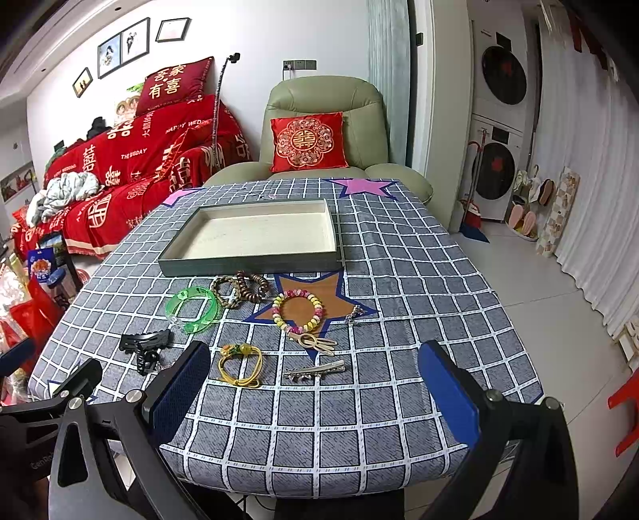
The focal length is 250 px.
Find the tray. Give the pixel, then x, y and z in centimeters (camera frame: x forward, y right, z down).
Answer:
[248,262], at (35.0, -9.4, -1.6)

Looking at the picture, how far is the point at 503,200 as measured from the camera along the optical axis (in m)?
1.58

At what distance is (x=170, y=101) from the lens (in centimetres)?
129.2

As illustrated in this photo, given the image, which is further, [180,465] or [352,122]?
[352,122]

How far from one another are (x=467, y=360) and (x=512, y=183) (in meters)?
2.15

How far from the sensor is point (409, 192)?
644 mm

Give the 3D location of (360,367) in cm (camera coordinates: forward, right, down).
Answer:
(24.1, 4.9, 9.8)

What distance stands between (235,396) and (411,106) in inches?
64.31

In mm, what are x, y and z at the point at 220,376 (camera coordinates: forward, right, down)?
(232, -98, 109)

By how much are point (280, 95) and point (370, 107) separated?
1.891 ft

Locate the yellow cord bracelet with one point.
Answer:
[241, 366]

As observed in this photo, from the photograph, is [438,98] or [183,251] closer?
[183,251]

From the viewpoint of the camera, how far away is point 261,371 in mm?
241

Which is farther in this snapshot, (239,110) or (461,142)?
(239,110)

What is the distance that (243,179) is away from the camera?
1004mm

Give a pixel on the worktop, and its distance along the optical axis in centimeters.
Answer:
[419,280], 34.6 centimeters

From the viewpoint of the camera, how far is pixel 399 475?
14.6 cm

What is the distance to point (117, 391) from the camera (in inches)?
7.79

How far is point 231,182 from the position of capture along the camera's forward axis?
963mm

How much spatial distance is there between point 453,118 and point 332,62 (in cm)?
108.1
